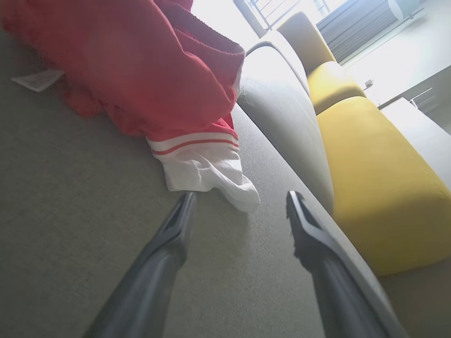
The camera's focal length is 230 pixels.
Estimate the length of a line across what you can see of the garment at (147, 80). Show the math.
Actual span ~ 11.9 cm
Opposite edges: (113, 122), (199, 19)
Span in pixels = sqrt((199 - 113)**2 + (122 - 19)**2) = 134 px
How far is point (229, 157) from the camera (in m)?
0.284
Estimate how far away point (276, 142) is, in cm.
70.7
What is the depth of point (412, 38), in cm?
210.0
